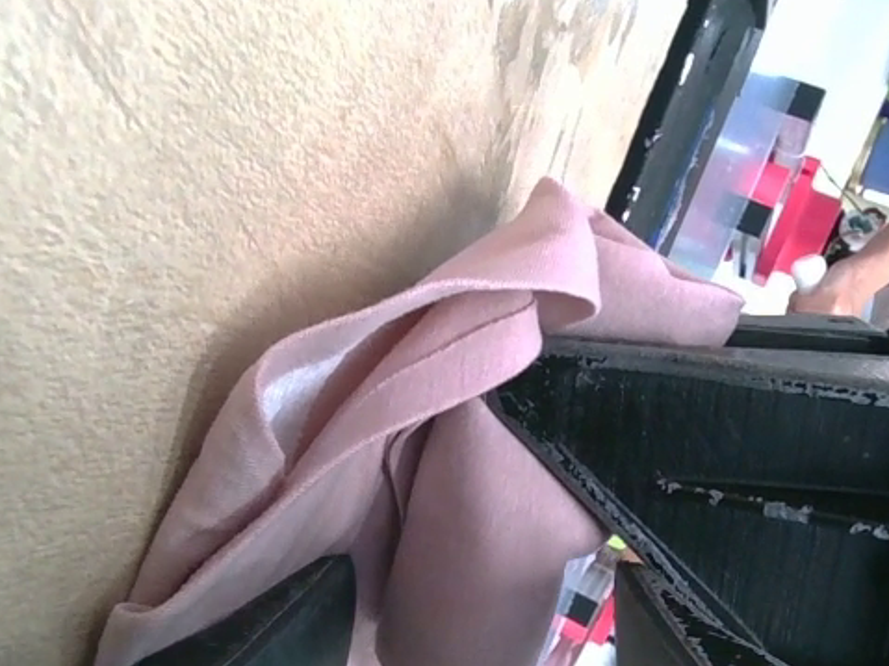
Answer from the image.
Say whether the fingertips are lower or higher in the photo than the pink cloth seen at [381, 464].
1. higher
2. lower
2. lower
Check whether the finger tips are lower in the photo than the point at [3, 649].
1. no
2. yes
1. no
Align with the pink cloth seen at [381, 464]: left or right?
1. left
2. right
1. left
